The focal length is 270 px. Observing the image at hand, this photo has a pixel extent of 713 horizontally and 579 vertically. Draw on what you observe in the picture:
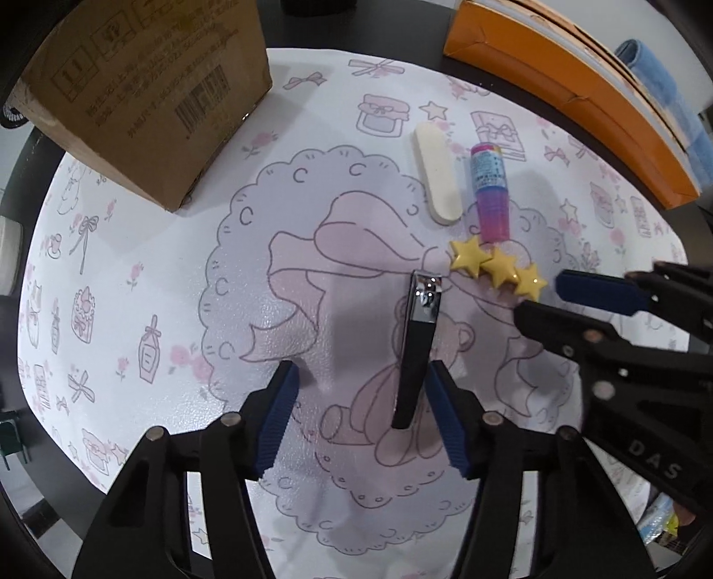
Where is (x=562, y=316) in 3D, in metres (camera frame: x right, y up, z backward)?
(0.081, -0.009, -0.090)

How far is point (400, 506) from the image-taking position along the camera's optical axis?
0.392ft

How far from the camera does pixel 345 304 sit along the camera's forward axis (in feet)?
0.423

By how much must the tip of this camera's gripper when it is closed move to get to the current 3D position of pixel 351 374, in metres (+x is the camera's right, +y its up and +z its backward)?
(-0.005, -0.003, 0.005)

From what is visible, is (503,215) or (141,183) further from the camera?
(503,215)

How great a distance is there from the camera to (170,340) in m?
0.121

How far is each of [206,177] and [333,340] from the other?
12.0 centimetres

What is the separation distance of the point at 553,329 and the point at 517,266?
0.176 feet

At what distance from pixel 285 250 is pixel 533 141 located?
0.616 ft

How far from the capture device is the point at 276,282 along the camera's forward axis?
128mm

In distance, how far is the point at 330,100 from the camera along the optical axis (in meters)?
0.141

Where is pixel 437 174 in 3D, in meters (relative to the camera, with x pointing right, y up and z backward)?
(0.039, 0.063, -0.130)

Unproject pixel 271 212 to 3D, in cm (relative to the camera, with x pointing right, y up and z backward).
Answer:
(-4.7, 4.2, -13.1)

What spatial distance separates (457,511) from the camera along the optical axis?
0.120 metres

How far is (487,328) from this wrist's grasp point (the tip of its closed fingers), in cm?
6.8

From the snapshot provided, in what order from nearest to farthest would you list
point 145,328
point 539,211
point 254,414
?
point 254,414
point 145,328
point 539,211

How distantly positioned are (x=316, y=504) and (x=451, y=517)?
0.270ft

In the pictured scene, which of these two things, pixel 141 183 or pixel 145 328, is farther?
pixel 145 328

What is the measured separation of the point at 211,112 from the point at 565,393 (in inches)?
10.28

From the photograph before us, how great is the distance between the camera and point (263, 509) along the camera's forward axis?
11.4 centimetres

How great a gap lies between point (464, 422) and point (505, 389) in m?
0.073

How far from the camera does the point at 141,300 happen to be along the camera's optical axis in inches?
4.79

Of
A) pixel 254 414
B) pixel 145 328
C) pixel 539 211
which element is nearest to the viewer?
pixel 254 414

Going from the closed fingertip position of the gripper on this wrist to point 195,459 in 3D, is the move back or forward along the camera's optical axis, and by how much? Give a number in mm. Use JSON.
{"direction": "back", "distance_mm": 70}

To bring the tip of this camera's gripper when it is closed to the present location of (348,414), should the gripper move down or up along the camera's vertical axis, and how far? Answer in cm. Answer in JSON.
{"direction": "down", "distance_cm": 2.3}

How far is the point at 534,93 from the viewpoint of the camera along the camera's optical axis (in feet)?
0.504

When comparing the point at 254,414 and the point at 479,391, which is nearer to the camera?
the point at 254,414
